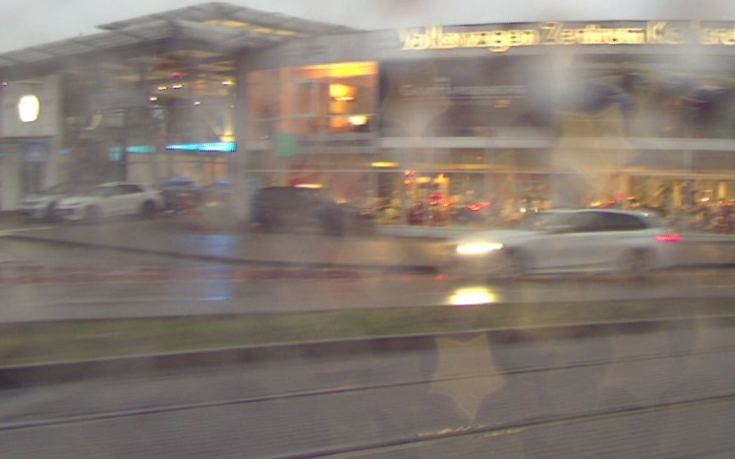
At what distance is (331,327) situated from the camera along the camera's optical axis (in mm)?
8657

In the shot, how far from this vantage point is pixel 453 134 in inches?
1317

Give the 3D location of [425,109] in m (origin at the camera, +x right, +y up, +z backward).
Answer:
(2.05, 4.16, -33.82)

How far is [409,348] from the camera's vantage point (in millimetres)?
8512

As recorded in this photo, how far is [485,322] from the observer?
9485mm

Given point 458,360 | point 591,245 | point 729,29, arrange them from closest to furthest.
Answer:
point 458,360 → point 591,245 → point 729,29

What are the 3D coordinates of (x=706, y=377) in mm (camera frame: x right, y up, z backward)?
(2686, -1124, -7672)

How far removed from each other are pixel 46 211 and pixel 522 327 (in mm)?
25775

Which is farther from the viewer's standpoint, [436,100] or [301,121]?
[301,121]

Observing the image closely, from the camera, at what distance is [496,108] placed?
33.0 metres

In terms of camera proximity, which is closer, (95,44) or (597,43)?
(597,43)

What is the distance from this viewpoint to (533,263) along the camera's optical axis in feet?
61.1

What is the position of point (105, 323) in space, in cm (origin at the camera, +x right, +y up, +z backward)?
(-240, -82, -854)

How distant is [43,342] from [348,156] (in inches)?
1365

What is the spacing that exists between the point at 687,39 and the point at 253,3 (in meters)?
22.8

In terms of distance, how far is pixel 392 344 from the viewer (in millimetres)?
8936

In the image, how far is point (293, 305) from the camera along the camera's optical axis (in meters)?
10.5

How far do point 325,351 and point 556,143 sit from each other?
26.0 m

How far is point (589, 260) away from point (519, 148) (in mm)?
14376

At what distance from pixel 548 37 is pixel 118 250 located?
16.5 metres

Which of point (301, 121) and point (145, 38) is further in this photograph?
point (301, 121)

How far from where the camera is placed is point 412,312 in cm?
985

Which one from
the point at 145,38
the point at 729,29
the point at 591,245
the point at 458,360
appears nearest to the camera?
the point at 458,360
